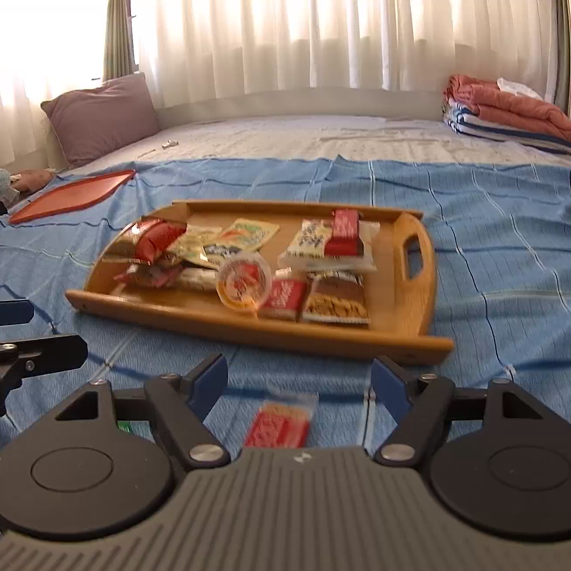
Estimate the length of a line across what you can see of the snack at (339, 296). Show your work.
True span ~ 4.7 cm
Opposite edges: (309, 295), (364, 298)
Span in pixels = sqrt((364 - 309)**2 + (298 - 295)**2) = 55 px
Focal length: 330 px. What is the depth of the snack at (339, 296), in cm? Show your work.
Distance = focal length * true span / span in pixels = 330 * 4.7 / 55 = 28.2 cm
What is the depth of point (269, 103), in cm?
145.6
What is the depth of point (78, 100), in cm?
103.6
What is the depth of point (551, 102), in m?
1.09
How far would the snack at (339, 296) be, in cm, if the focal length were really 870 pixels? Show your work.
Distance = focal length * true span / span in pixels = 870 * 4.7 / 55 = 74.3 cm
